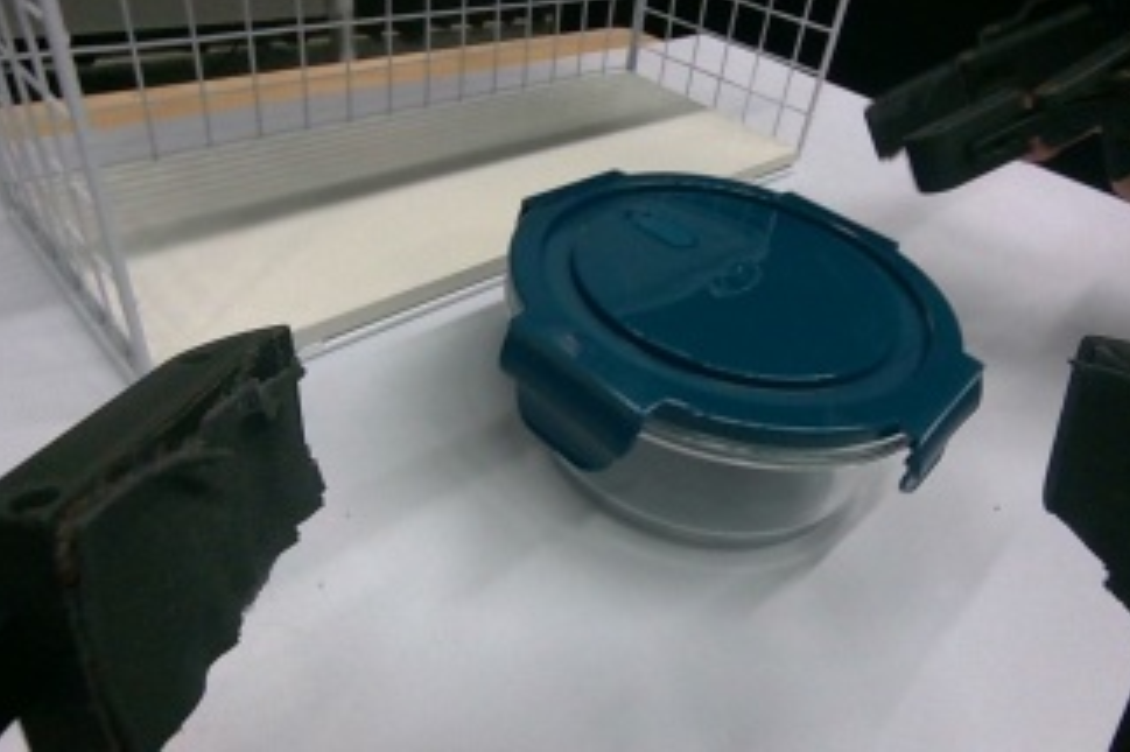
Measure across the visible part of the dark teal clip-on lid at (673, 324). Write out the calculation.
Physical size ≈ 14.1 cm
Endpoints: (514, 316), (961, 340)
Size in the image = √((961 - 514)² + (340 - 316)²) = 448 px
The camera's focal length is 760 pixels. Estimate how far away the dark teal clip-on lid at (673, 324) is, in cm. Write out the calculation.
Distance from the camera = focal length × physical size / size in the image = 760 × 14.1 / 448 = 23.9 cm
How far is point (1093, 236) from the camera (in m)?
0.491
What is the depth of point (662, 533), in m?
0.246
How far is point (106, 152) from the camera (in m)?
0.378
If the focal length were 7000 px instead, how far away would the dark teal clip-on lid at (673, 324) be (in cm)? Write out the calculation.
Distance from the camera = focal length × physical size / size in the image = 7000 × 14.1 / 448 = 220.3 cm
